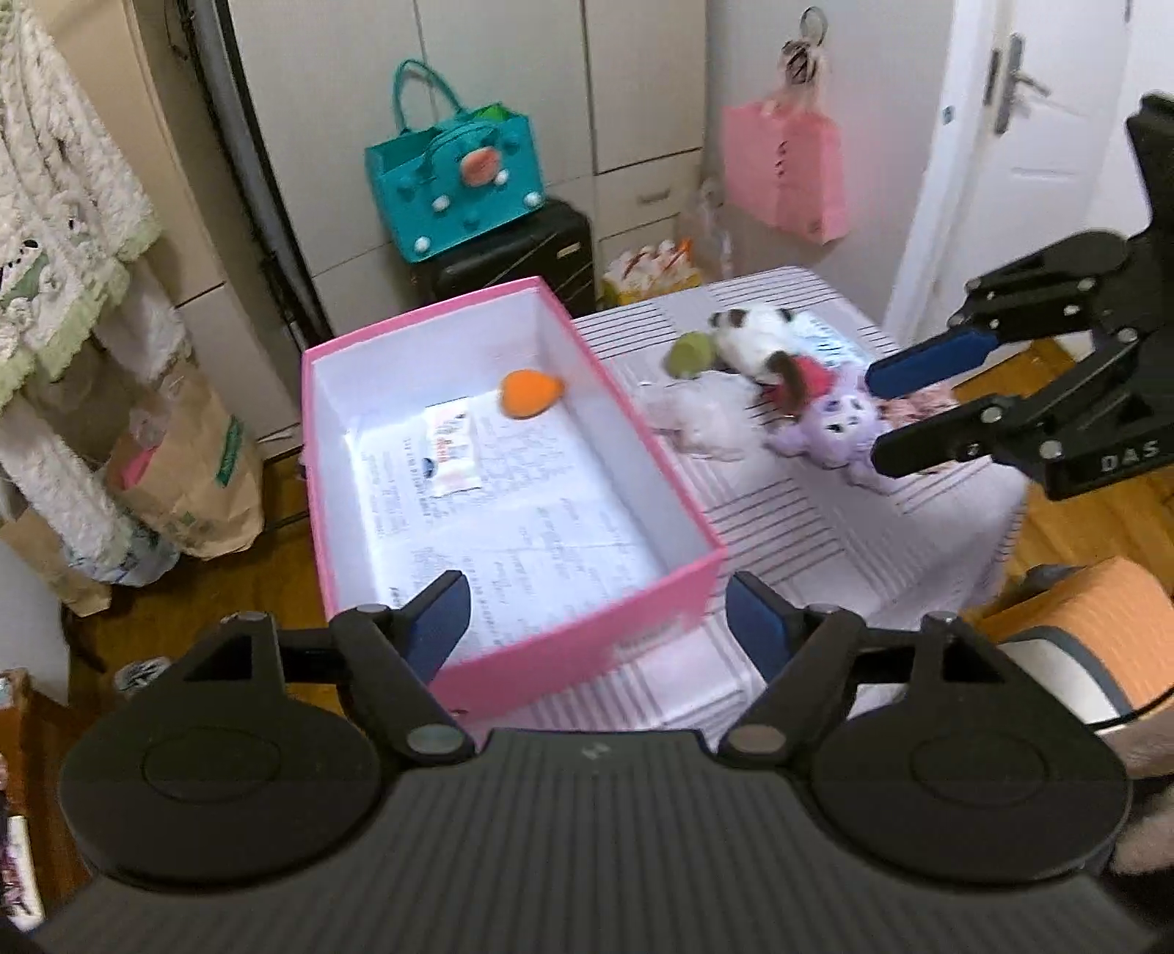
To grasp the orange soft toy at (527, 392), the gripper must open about 0.051 meters.
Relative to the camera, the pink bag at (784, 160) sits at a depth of 0.967 meters.
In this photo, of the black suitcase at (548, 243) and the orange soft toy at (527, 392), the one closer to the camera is the orange soft toy.
